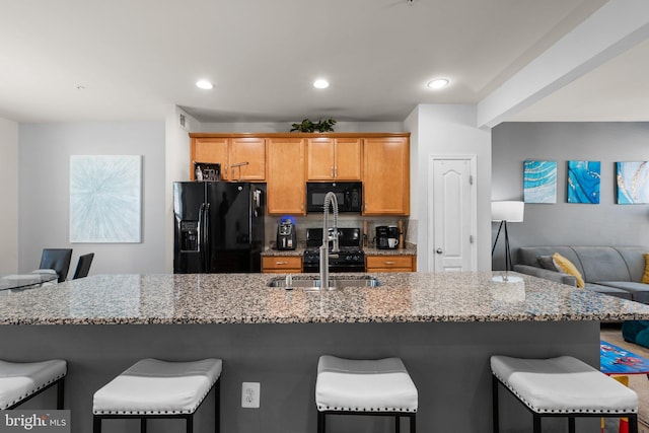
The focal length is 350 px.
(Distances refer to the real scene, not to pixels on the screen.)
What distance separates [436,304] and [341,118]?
3.27 meters

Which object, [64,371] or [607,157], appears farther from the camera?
[607,157]

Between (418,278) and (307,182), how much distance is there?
7.54 feet

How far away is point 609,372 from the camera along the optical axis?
78.7 inches

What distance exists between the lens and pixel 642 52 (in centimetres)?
255

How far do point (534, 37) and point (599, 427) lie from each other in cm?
236

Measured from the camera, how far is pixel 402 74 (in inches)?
120

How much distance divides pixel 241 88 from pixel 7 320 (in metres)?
2.62

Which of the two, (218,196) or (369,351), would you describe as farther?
(218,196)

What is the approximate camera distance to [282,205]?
4.18m

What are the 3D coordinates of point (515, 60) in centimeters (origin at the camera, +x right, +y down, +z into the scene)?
(152, -124, 277)

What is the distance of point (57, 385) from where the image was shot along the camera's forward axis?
5.12 ft

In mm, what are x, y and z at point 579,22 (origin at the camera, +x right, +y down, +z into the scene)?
(1637, -1243, 2236)

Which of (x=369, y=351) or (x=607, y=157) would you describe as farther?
(x=607, y=157)

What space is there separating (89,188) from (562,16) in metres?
5.11

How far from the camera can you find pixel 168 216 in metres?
3.90

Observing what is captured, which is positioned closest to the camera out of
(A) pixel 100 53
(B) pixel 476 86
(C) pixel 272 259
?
(A) pixel 100 53

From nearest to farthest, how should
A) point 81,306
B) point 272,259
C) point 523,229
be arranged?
point 81,306 → point 272,259 → point 523,229

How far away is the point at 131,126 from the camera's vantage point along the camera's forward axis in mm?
4473

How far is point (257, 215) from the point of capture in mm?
3877

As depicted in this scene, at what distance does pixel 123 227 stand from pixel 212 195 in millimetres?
1649

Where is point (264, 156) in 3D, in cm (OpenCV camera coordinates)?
(-72, -72, 417)

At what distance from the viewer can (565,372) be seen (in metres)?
1.41
